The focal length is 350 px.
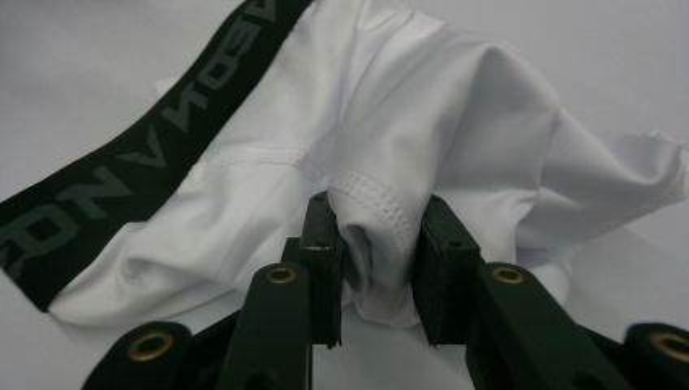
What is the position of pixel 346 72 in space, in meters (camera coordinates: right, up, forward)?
(0.001, 0.039, 0.112)

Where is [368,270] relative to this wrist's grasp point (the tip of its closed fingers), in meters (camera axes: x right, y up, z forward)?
(-0.003, -0.013, -0.023)

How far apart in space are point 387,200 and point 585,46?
0.20 m

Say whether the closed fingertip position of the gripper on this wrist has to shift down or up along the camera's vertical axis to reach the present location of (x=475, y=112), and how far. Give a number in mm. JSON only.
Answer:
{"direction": "up", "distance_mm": 27}

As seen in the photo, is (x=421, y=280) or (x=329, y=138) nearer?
(x=421, y=280)

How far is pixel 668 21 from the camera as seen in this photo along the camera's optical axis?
21.5cm

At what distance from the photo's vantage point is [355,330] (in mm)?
123

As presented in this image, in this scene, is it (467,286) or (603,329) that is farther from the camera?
(603,329)

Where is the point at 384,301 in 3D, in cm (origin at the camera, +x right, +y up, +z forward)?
(1.1, -2.8, 9.4)

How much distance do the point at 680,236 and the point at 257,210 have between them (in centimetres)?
17.3

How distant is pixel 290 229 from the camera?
0.10 meters

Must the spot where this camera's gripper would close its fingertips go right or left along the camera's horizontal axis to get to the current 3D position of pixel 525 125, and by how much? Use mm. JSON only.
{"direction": "right", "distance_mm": 37}

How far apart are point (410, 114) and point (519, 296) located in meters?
0.04

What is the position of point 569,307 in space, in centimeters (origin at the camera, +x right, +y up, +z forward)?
(8.4, -4.2, 13.0)

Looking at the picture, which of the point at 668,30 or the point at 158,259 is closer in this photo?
the point at 158,259

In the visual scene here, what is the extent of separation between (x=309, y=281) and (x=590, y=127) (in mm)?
173

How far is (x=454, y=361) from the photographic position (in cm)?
12.1

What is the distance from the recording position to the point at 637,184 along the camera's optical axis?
3.36 inches

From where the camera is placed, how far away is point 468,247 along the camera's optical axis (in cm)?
7.1

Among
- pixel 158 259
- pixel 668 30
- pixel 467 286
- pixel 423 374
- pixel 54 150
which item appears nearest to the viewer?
pixel 467 286

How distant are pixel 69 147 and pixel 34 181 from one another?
1.9 cm

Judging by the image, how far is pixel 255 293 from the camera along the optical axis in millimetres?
63

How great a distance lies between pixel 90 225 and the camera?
0.13m

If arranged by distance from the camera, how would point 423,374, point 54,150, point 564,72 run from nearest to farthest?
point 423,374
point 54,150
point 564,72

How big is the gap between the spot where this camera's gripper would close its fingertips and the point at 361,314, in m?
0.03

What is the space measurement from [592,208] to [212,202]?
0.11m

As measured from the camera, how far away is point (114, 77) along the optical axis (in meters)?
0.17
